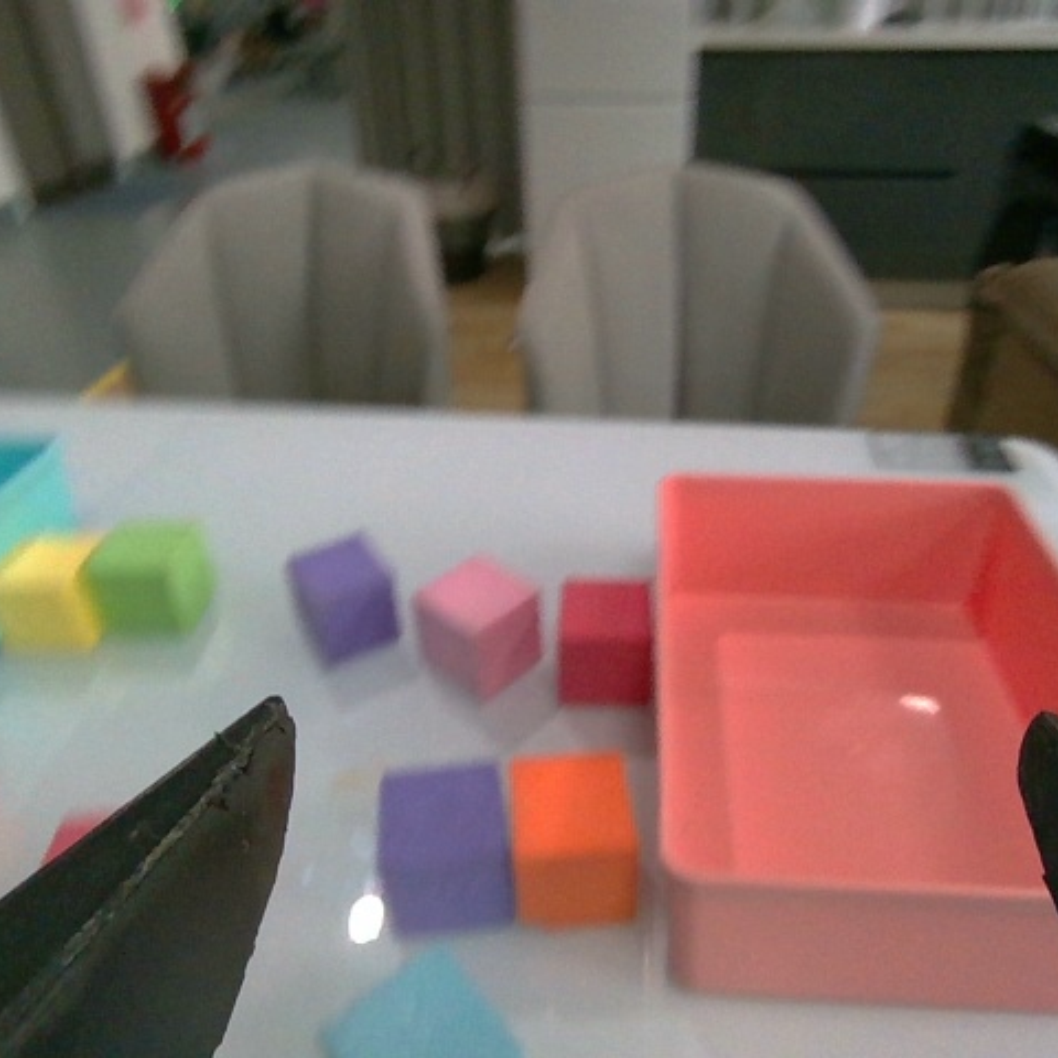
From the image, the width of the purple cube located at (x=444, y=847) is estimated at 6 cm.
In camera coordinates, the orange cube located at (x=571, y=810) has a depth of 42 cm.
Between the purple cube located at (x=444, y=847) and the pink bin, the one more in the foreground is the purple cube.
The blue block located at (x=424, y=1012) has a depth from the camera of 38 cm.
